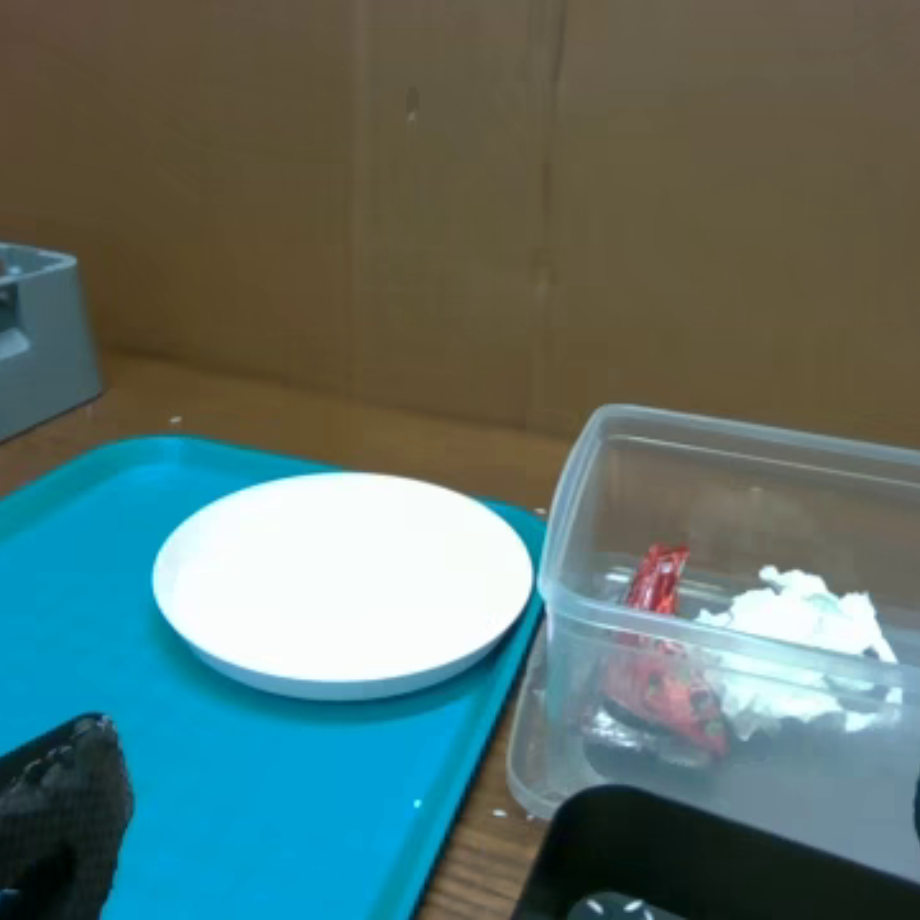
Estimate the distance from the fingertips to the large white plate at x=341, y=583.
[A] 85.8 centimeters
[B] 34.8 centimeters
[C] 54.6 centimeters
[B]
